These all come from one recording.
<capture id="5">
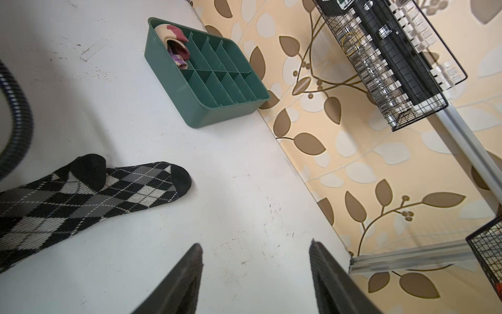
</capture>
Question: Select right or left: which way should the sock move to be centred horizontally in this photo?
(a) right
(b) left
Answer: a

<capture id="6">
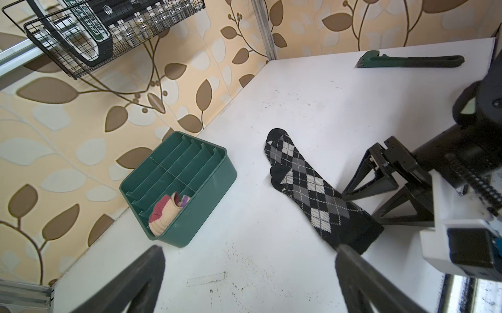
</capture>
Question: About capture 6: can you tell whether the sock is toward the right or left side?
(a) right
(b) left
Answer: a

